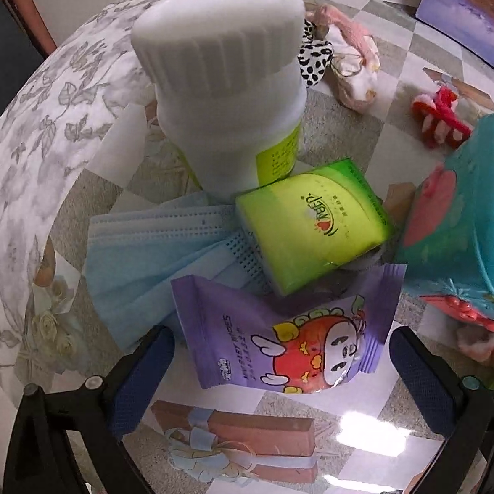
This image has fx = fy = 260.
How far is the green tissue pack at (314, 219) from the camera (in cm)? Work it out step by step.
Actual span ≈ 4.6 cm
Opposite edges: (291, 175), (338, 266)
Span in pixels = √((338 − 291)² + (266 − 175)²) = 102 px
Distance from the camera = focal length × actual span / span in pixels = 260 × 4.6 / 102 = 11.7 cm
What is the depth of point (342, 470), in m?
0.112
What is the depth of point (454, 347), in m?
0.127
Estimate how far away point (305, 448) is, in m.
0.115
